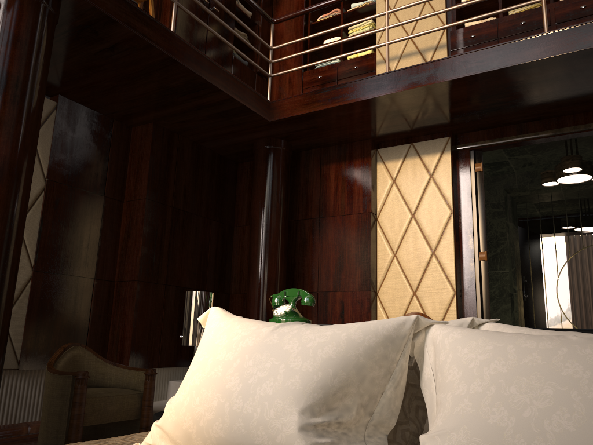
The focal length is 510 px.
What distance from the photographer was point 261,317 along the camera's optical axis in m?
3.88

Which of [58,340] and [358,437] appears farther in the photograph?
[58,340]

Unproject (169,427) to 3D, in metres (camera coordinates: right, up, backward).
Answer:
(-0.23, -0.37, -0.92)

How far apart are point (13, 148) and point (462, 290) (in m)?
2.97

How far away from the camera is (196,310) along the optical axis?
1710 mm

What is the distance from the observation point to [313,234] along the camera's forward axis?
4.23 metres

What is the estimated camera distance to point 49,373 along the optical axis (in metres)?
2.67

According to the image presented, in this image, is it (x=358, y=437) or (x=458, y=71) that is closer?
(x=358, y=437)

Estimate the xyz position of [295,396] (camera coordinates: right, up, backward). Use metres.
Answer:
(0.00, -0.28, -0.82)

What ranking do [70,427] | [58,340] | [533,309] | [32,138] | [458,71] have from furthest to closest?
[533,309], [58,340], [458,71], [70,427], [32,138]

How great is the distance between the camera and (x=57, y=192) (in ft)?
11.3

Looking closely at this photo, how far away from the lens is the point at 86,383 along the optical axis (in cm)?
258

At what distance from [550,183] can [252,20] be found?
312 cm

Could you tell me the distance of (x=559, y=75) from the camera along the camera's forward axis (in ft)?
10.1

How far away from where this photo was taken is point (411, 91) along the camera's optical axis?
3.33 meters

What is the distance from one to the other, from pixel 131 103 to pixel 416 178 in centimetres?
217

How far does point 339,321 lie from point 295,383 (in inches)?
125

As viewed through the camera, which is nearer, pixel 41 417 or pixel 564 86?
pixel 41 417

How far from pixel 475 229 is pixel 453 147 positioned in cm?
66

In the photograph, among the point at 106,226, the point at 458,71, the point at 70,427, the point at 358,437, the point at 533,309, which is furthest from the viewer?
the point at 533,309

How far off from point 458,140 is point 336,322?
170 cm

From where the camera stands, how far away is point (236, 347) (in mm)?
945

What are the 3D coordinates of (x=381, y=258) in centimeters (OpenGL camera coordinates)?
(66, -27, -396)
